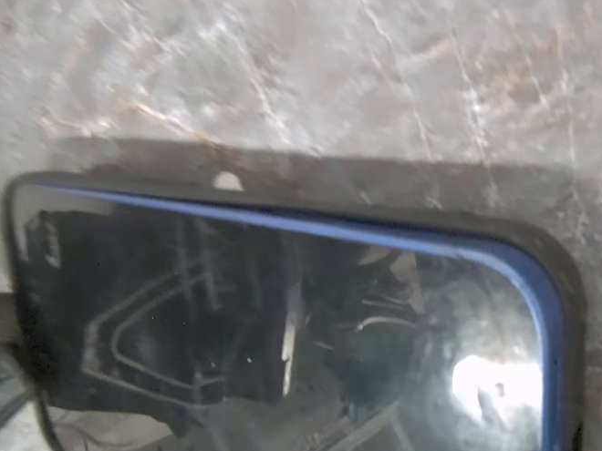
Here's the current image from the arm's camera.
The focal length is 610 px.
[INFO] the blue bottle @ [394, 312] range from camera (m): not in this picture
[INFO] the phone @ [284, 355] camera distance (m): 0.13
